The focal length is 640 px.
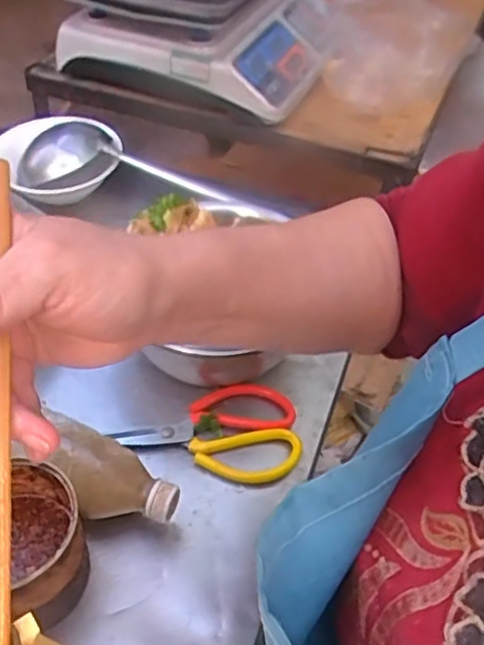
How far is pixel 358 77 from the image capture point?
0.888 m

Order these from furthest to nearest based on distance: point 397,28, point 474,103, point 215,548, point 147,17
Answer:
point 474,103
point 397,28
point 147,17
point 215,548

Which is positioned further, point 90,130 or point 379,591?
point 90,130

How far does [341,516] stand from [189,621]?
265 mm

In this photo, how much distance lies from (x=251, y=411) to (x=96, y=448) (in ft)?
0.533

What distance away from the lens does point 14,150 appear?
0.806m

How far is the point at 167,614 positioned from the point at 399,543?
0.271 m

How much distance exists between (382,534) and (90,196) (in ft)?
2.077

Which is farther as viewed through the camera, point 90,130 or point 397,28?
point 397,28

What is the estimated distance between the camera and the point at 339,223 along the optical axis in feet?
1.208

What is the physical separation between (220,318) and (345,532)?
0.113 metres

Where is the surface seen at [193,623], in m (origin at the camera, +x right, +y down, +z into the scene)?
(-0.037, 0.231, 0.470)

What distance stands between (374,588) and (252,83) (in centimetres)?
68.1

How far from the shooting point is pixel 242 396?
2.020 ft

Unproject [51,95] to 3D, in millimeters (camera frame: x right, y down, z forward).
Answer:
(-271, -322, 916)

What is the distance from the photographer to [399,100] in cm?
87.1

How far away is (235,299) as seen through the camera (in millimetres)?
303

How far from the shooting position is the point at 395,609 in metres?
0.255

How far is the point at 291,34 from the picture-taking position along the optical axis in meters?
0.915

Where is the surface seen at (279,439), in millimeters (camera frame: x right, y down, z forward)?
(35, 109, 589)

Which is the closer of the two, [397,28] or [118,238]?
[118,238]

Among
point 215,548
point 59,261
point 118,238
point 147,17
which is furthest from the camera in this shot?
point 147,17

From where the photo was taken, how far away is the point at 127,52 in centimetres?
81.9
